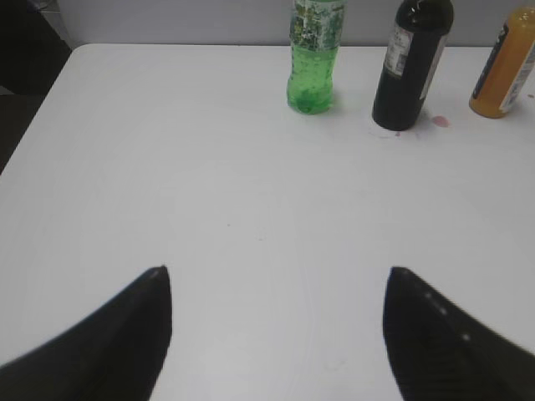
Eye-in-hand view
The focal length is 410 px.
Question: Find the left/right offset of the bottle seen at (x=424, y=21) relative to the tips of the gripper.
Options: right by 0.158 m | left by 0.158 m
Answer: right by 0.158 m

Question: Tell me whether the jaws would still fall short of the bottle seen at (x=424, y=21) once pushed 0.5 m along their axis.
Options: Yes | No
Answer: No

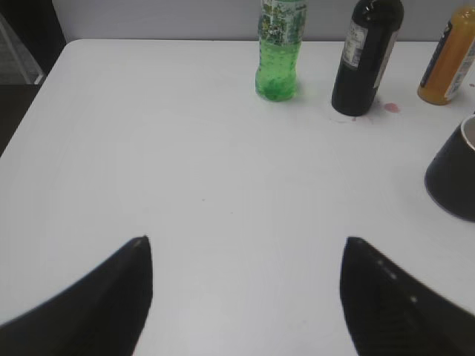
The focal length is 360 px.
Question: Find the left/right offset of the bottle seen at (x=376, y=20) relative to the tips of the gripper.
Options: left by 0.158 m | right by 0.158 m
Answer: right by 0.158 m

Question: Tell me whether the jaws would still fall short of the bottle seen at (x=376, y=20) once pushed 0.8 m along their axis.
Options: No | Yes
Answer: No

